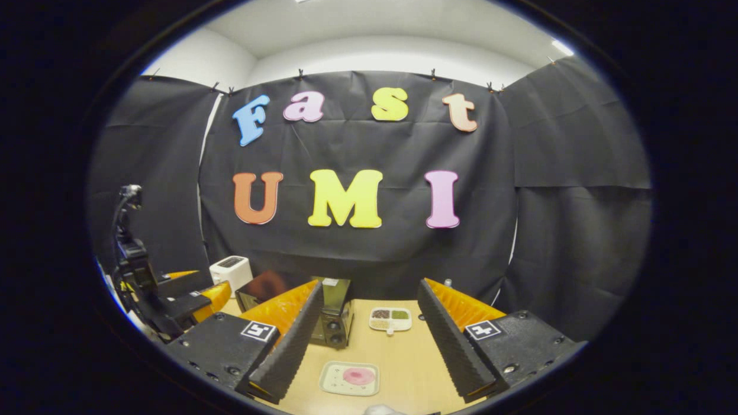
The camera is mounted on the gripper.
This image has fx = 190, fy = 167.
extra depth of the point at column 351, row 135 over the point at column 342, row 302 - 18.7 in
point-to-point distance the point at column 310, row 196–the point at column 301, row 254 - 13.0 in
camera-to-point at column 482, row 196 distance - 33.9 in
the point at column 310, row 196 camera range - 35.4 in
the point at column 301, row 254 depth (from camera) - 34.3 in
est. distance the point at column 342, row 302 to the point at column 442, row 222 - 24.1 in
distance between the point at column 230, row 158 and the point at column 351, row 135 - 29.8 in
